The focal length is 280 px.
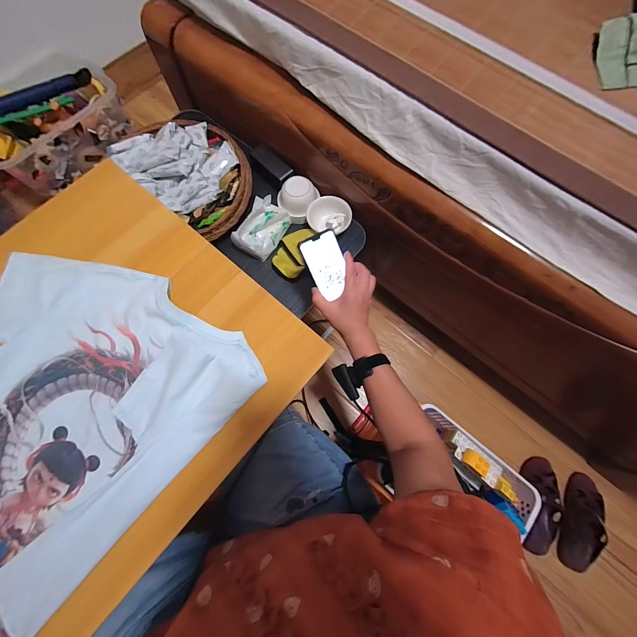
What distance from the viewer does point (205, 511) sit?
1.629ft

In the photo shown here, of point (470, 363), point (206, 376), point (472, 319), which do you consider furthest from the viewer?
point (470, 363)

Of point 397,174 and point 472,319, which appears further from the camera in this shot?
point 472,319

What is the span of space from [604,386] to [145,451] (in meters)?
0.96

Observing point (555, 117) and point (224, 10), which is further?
point (224, 10)

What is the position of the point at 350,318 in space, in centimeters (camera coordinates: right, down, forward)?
(5.8, 0.0, 51.3)

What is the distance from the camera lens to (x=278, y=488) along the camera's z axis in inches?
16.92

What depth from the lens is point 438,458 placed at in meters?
0.40

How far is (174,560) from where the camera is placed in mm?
446

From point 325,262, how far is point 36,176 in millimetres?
1150

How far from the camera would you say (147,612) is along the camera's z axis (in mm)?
393

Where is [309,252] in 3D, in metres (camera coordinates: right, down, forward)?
(-0.016, -0.124, 0.523)

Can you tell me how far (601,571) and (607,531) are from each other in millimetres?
108

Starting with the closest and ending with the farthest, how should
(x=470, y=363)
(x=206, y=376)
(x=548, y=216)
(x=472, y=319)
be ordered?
1. (x=206, y=376)
2. (x=548, y=216)
3. (x=472, y=319)
4. (x=470, y=363)

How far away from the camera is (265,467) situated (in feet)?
1.42

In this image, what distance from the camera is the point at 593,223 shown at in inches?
17.46

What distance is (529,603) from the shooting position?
0.609 feet

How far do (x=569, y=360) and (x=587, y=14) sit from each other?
0.69 metres

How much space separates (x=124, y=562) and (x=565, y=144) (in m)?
0.88

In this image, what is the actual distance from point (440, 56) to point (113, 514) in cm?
88.1

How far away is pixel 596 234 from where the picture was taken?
1.481 feet

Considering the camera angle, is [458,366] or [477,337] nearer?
[477,337]

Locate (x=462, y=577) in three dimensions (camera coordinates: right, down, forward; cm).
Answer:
(10.2, 18.3, 19.7)
